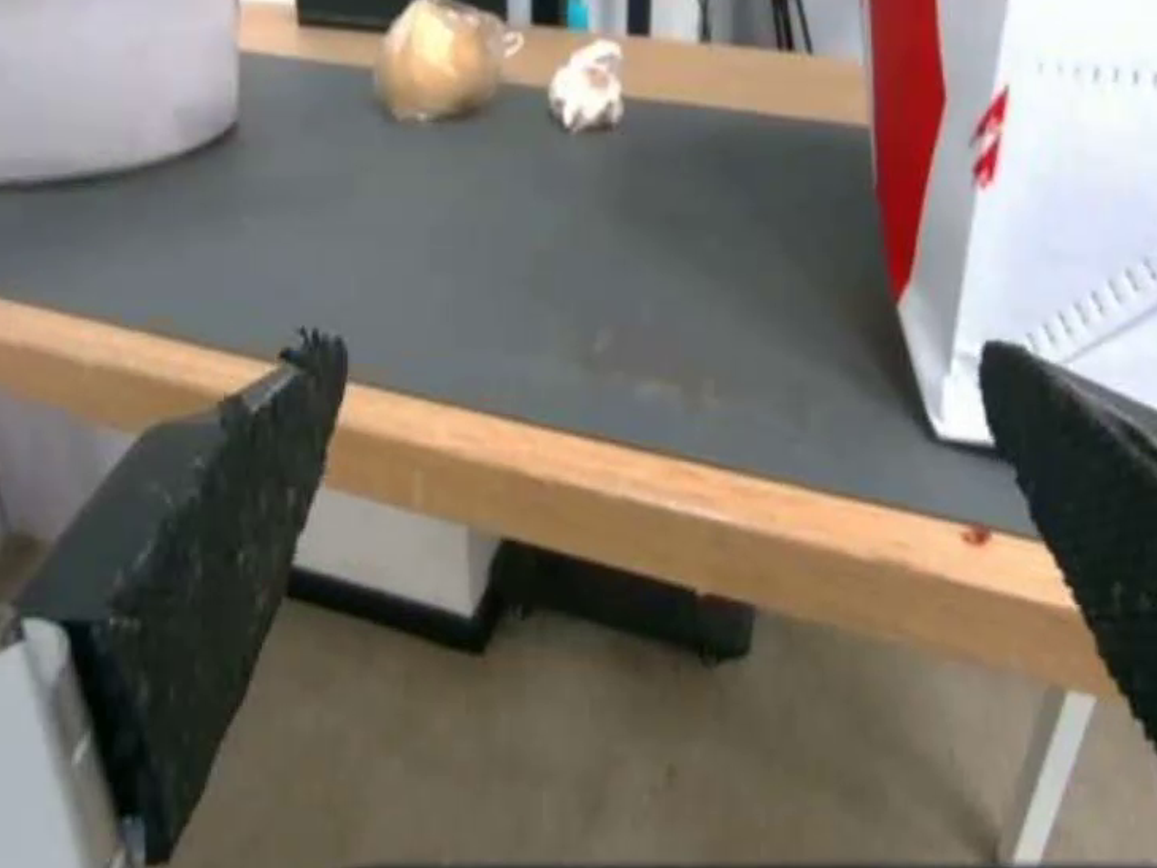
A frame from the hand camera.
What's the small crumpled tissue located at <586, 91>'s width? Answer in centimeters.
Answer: approx. 5.4 centimeters
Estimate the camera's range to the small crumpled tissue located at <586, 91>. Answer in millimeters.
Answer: approx. 553 millimeters
